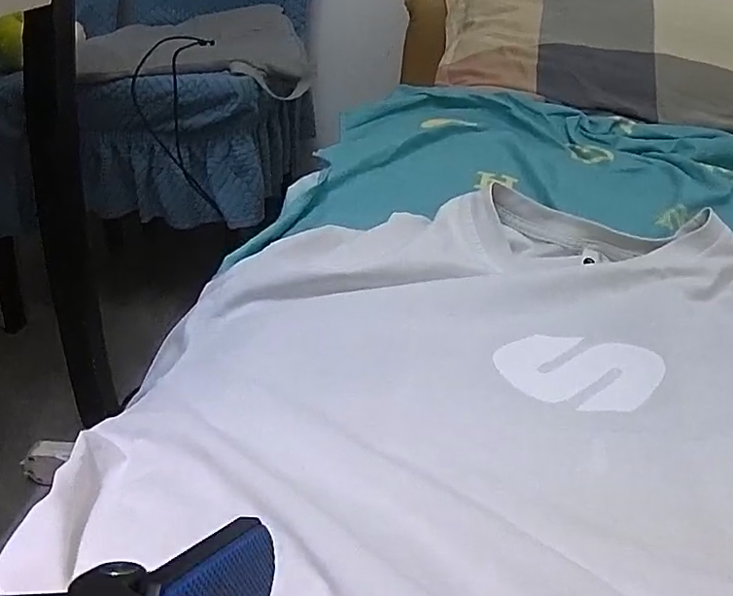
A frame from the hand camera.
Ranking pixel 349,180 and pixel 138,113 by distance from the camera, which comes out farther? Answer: pixel 138,113
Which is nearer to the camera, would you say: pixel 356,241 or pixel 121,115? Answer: pixel 356,241
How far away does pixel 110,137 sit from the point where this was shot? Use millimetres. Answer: ~1016 mm
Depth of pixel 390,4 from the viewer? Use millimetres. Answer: ~1272 mm
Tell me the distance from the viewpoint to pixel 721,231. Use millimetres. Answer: ~528 mm
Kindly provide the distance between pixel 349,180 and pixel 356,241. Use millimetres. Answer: ~197 mm
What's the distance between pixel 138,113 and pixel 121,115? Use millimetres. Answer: ~29 mm
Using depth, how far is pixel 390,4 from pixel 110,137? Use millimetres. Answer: ~575 mm
